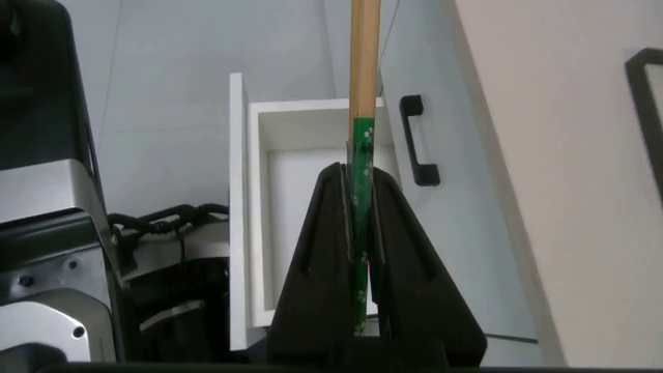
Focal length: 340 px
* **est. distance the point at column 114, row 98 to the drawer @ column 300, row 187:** 35.1 inches
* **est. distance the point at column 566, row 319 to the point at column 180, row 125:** 45.2 inches
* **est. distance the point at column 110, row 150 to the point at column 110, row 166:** 2.2 inches
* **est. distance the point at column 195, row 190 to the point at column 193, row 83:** 15.2 inches
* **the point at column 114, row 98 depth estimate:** 44.3 inches
